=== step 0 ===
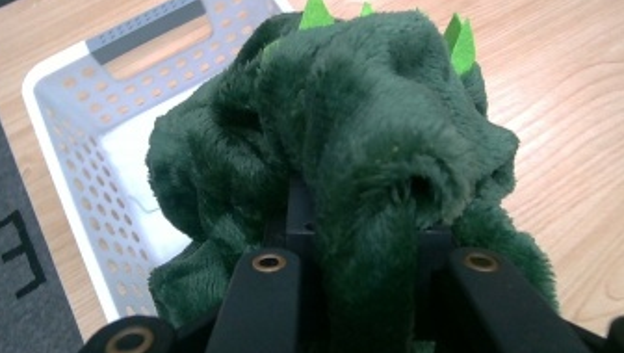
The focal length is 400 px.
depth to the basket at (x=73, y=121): 11.0 inches
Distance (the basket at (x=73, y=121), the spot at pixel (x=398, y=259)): 11.0 inches
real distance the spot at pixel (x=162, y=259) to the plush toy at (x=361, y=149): 9.7 inches
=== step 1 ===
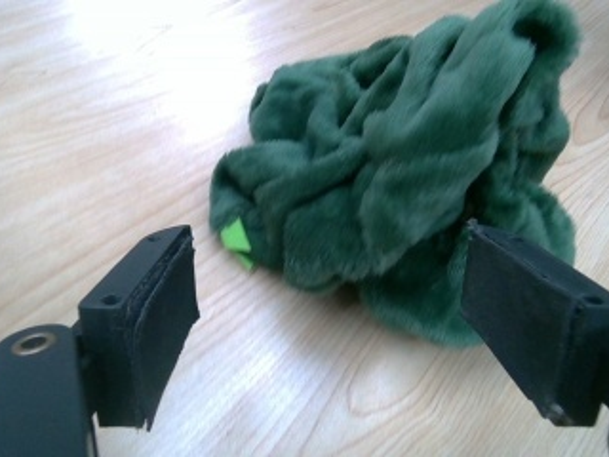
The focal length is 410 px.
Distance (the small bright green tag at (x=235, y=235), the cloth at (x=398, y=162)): 3.3 inches
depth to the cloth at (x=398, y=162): 5.6 inches
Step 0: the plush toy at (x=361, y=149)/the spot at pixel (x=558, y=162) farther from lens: The spot at pixel (x=558, y=162)
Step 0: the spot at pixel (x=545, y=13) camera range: 13.4 inches
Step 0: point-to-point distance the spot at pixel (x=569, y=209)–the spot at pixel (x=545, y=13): 6.7 inches
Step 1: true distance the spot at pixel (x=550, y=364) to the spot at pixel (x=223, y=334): 5.0 inches
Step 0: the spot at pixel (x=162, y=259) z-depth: 11.1 inches
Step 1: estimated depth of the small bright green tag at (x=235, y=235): 7.5 inches
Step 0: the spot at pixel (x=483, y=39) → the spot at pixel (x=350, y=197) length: 12.3 inches
